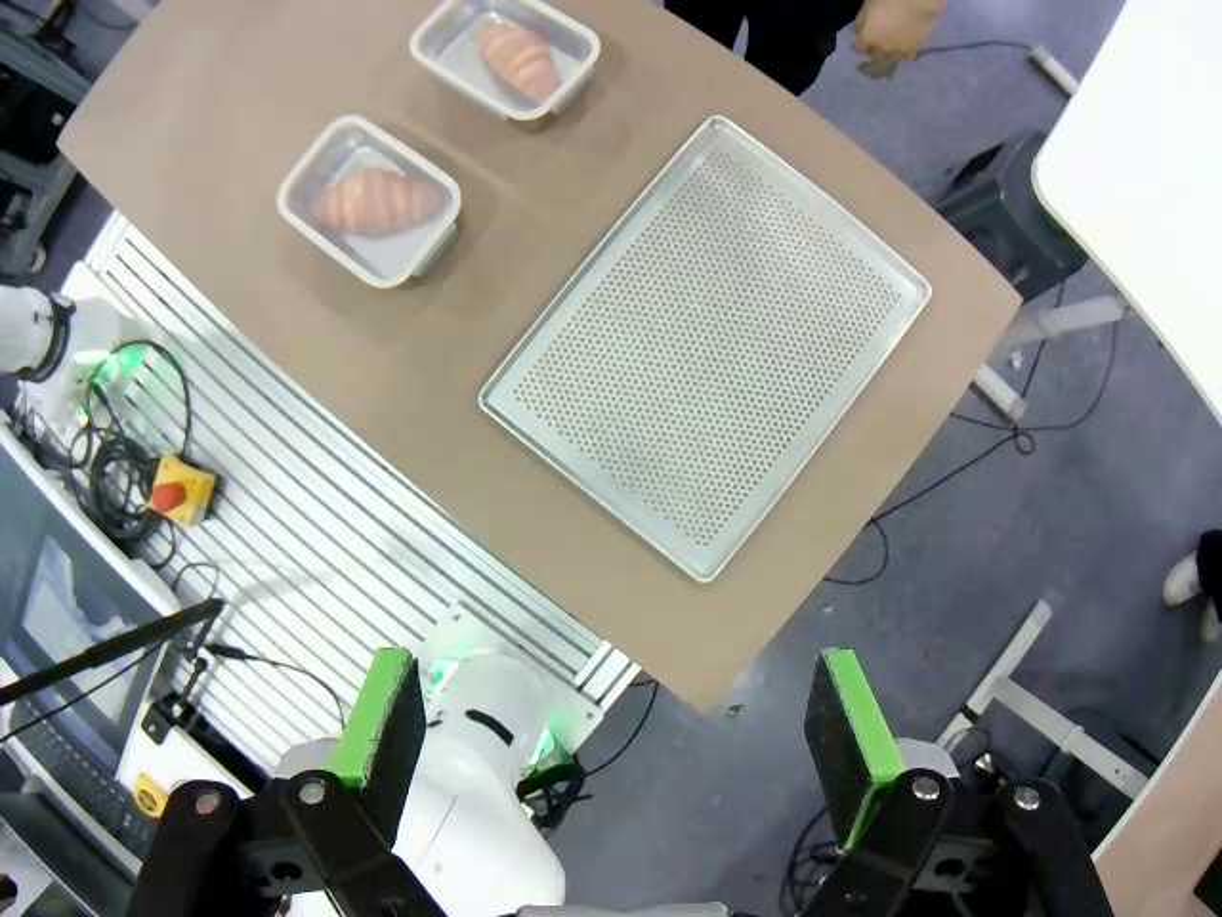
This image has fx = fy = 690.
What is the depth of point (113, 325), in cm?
81.8
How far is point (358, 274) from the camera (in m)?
0.638
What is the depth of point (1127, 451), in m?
1.566
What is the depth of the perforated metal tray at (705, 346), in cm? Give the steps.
Actual size ≈ 30.6 cm
Edge pixels: (593, 252), (823, 439)
Apparent size = √((823 − 593)² + (439 − 252)²) = 296 px
Depth = focal length × actual size ÷ apparent size = 690 × 30.6 ÷ 296 = 71.3 cm
